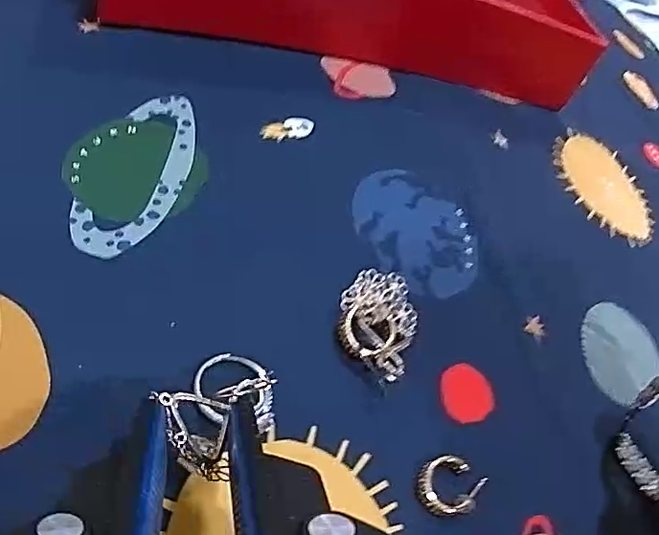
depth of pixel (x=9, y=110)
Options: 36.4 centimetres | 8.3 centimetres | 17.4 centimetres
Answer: 17.4 centimetres
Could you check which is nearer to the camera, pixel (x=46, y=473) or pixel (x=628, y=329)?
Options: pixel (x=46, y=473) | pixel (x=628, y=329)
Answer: pixel (x=46, y=473)
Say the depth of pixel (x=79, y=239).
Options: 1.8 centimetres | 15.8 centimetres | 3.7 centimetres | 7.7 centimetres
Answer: 15.8 centimetres
